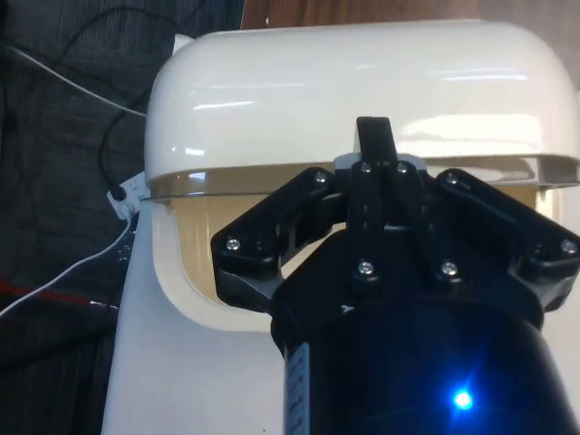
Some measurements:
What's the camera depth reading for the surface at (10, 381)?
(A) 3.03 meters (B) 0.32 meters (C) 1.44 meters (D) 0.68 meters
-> (C)
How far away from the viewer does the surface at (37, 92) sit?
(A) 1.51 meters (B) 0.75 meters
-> (A)
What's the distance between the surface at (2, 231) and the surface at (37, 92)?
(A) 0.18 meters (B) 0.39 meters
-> (B)
